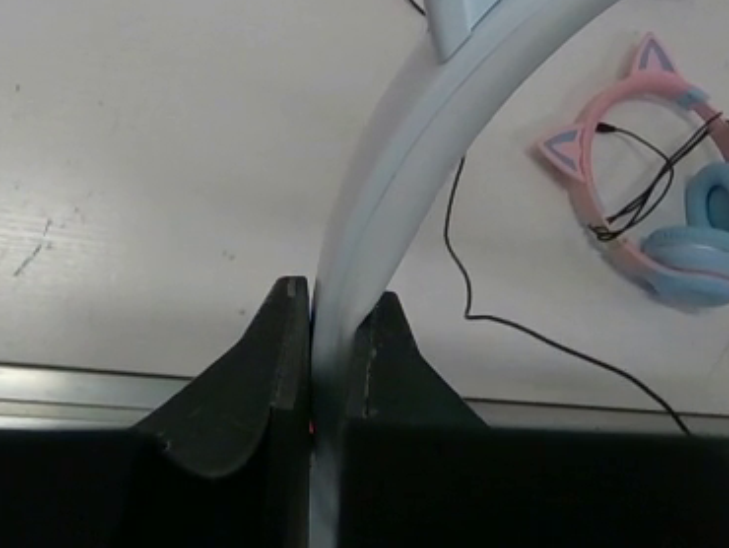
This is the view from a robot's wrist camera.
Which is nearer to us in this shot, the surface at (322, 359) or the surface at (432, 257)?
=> The surface at (322, 359)
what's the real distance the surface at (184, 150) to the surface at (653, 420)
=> 44.9 centimeters
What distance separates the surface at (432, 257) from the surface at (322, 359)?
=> 48.0 centimeters
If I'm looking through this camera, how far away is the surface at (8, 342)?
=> 47.6 centimeters
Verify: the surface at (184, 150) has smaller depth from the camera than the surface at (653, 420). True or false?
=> True
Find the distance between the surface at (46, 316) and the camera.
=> 48.6 centimeters
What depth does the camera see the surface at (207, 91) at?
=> 53.5 centimeters
